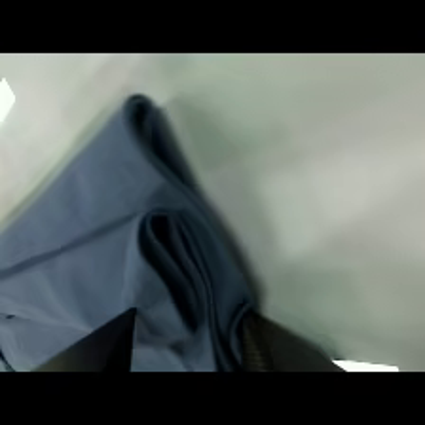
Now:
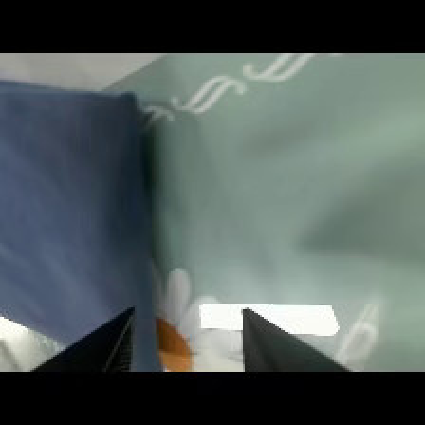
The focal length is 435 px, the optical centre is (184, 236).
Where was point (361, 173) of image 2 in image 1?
out of view
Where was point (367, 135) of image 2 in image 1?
out of view
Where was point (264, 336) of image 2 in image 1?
on the gripper
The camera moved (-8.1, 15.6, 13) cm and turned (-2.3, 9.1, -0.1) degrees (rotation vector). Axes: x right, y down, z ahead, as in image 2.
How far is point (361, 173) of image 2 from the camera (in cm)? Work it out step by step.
Match in image 1: out of view, so can't triangulate
Depth by eye ~ 14.6 cm
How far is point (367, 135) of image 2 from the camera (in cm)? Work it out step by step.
Match in image 1: out of view, so can't triangulate
Depth by eye ~ 14.0 cm
